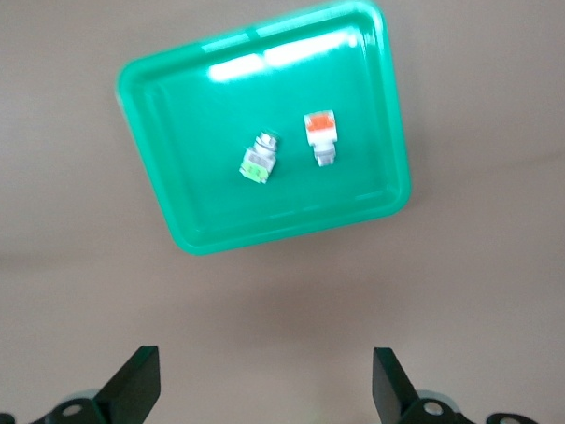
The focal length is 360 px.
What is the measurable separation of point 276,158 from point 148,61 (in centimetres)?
19.6

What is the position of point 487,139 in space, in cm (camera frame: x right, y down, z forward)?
(26.6, -9.4, 46.2)

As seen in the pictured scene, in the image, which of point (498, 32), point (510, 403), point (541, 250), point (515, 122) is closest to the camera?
point (498, 32)

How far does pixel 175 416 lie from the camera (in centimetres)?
64.8

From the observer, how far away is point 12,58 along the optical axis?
0.477 metres

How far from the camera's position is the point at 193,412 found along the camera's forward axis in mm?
642

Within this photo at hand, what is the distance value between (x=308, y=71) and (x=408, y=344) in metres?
0.435

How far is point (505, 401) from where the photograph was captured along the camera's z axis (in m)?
0.585

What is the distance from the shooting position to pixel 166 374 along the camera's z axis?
0.619 metres

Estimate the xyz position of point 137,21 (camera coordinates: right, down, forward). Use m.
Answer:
(-0.179, -0.235, 0.453)

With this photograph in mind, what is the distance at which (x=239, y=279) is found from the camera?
552 millimetres

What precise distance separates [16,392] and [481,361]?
812mm

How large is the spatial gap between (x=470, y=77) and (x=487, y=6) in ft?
0.254

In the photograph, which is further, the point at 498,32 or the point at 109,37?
the point at 109,37

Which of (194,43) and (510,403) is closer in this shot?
(194,43)

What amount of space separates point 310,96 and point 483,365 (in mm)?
500

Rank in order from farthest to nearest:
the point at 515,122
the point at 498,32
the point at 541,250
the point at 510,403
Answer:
the point at 510,403 → the point at 541,250 → the point at 515,122 → the point at 498,32

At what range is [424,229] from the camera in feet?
1.658

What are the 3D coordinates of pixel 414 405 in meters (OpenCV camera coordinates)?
(0.040, 0.059, 0.107)

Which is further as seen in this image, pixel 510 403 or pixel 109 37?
pixel 510 403

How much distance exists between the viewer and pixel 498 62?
0.434 meters

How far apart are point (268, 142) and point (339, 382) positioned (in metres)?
0.414

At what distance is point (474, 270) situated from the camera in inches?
20.41
